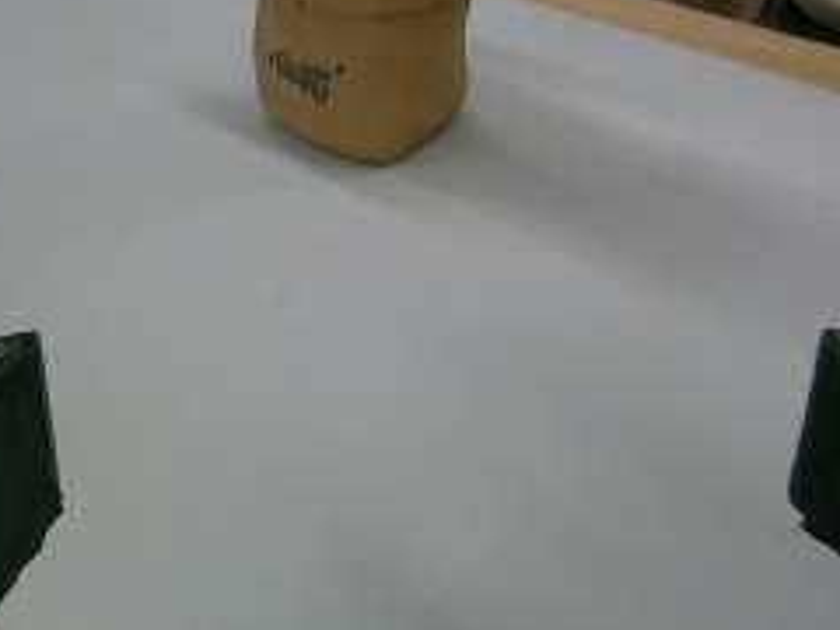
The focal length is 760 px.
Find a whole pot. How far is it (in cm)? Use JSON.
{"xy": [365, 47], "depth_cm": 25.7}
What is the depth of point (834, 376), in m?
0.083
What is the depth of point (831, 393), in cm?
8.4
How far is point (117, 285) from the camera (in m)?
0.245
